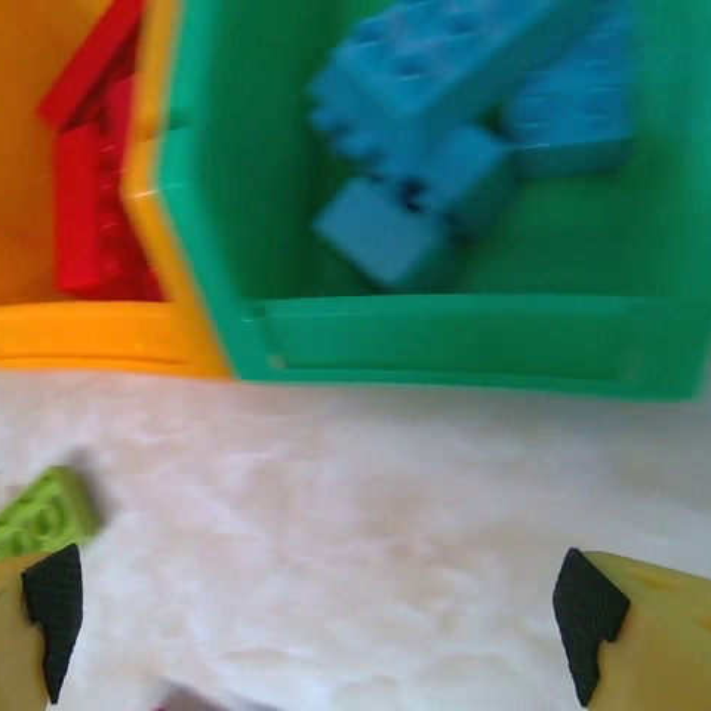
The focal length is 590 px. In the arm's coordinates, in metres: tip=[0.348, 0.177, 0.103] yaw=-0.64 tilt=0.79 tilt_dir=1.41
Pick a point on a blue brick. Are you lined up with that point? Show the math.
Blue brick: pixel (568, 119)
Where the gripper would land if it went straight down: (444, 540)
Offset right in the image ≈ 0.047 m
Offset up in the image ≈ 0.113 m
Image right, in the arm's axes = (cos(yaw), sin(yaw)) = (cos(-0.64), sin(-0.64)) = (0.802, -0.597)
Image up, in the arm's axes = (-sin(yaw), cos(yaw)) = (0.597, 0.802)
Move = offset right × image right + offset up × image up = 0.047 × (0.802, -0.597) + 0.113 × (0.597, 0.802) = (0.105, 0.063) m
Target = tip + move = (0.348, 0.177) + (0.105, 0.063) = (0.453, 0.240) m
Distance to move = √(0.105² + 0.063²) = 0.122 m
Lined up (within 0.02 m)? 0.122 ≥ 0.02, so no
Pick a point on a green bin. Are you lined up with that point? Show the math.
Green bin: pixel (248, 178)
Where the gripper would land if it went straight down: (444, 540)
Offset right in the image ≈ -0.034 m
Offset up in the image ≈ 0.097 m
Image right, in the arm's axes = (cos(yaw), sin(yaw)) = (cos(-0.64), sin(-0.64)) = (0.802, -0.597)
Image up, in the arm's axes = (-sin(yaw), cos(yaw)) = (0.597, 0.802)
Move = offset right × image right + offset up × image up = -0.034 × (0.802, -0.597) + 0.097 × (0.597, 0.802) = (0.031, 0.098) m
Target = tip + move = (0.348, 0.177) + (0.031, 0.098) = (0.379, 0.275) m
Distance to move = √(0.031² + 0.098²) = 0.103 m
Lined up (within 0.02 m)? 0.103 ≥ 0.02, so no
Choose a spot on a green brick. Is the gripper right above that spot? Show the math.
Green brick: pixel (51, 517)
Where the gripper would land if it went straight down: (444, 540)
Offset right in the image ≈ -0.152 m
Offset up in the image ≈ 0.007 m
Image right, in the arm's axes = (cos(yaw), sin(yaw)) = (cos(-0.64), sin(-0.64)) = (0.802, -0.597)
Image up, in the arm's axes = (-sin(yaw), cos(yaw)) = (0.597, 0.802)
Move = offset right × image right + offset up × image up = -0.152 × (0.802, -0.597) + 0.007 × (0.597, 0.802) = (-0.118, 0.096) m
Target = tip + move = (0.348, 0.177) + (-0.118, 0.096) = (0.230, 0.273) m
Distance to move = √((-0.118)² + 0.096²) = 0.152 m
Lined up (within 0.02 m)? 0.152 ≥ 0.02, so no
